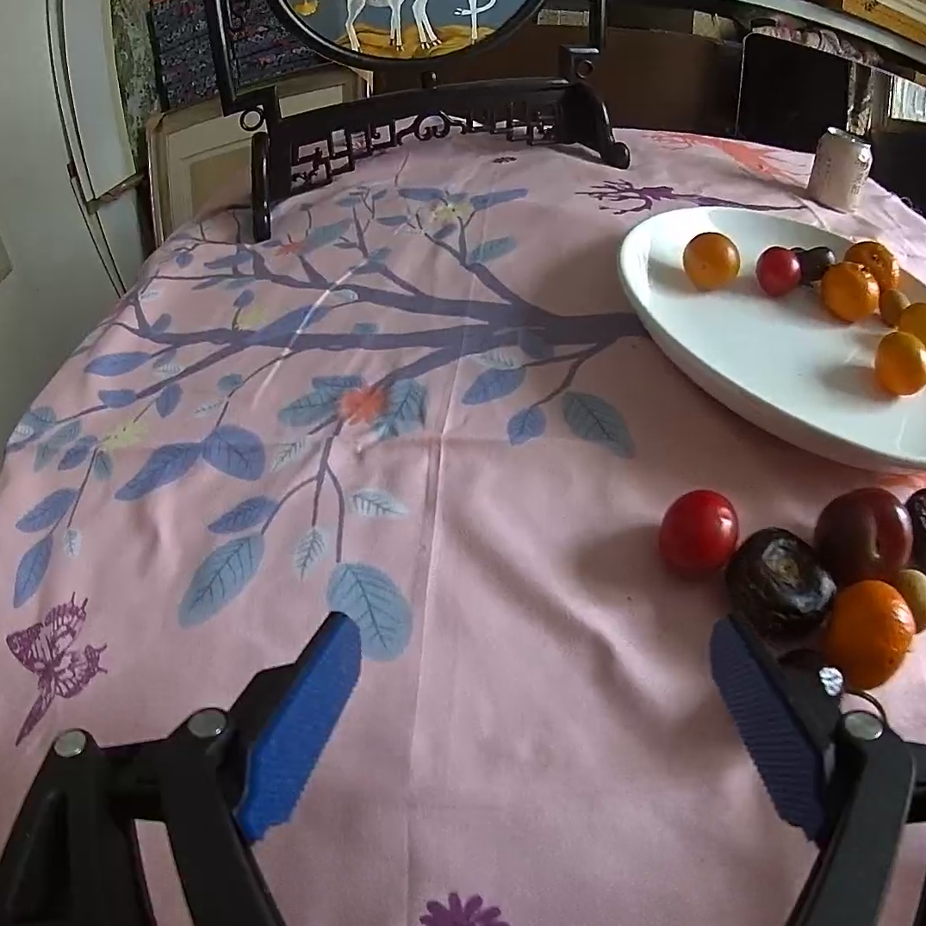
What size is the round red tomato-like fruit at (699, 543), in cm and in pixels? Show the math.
Real span ≈ 3.0 cm
Endpoints: (699, 490), (699, 575)
Span in pixels = 575 − 490 = 85 px
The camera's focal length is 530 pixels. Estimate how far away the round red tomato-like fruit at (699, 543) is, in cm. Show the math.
Distance from the camera = focal length × real span / span in pixels = 530 × 3.0 / 85 = 18.7 cm
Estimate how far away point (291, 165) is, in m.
0.42
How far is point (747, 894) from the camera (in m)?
0.11
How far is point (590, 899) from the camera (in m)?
0.12
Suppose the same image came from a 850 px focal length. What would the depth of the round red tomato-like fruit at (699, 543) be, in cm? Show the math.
Distance from the camera = focal length × real span / span in pixels = 850 × 3.0 / 85 = 30.0 cm
